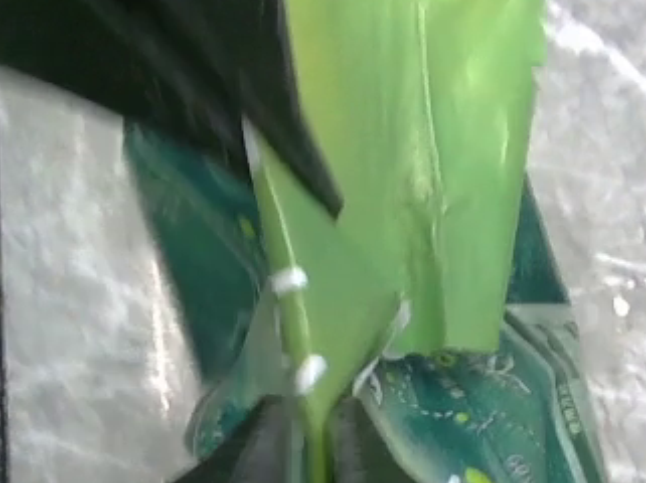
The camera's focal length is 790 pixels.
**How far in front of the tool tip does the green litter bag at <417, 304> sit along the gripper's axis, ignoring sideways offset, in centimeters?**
Roughly 4.0 cm.

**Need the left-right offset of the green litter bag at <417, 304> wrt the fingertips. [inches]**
0.9 in to the right.

